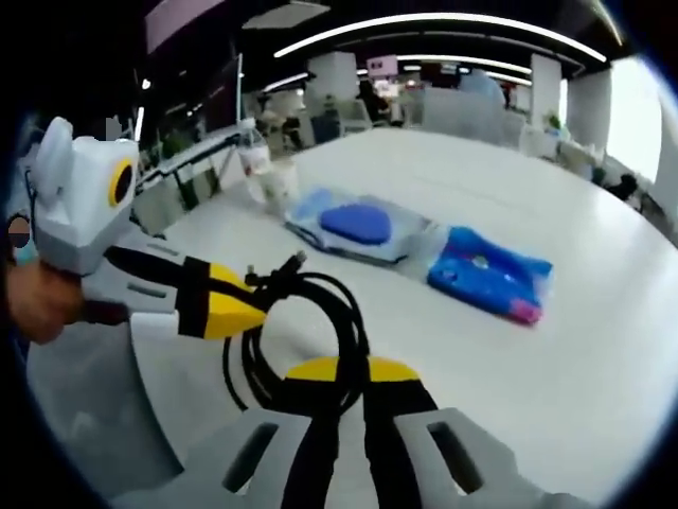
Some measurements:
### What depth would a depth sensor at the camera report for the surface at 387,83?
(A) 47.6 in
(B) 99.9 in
B

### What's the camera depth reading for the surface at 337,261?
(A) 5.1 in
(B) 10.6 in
B

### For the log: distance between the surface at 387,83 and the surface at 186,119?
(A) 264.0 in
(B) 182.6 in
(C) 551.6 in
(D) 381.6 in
B

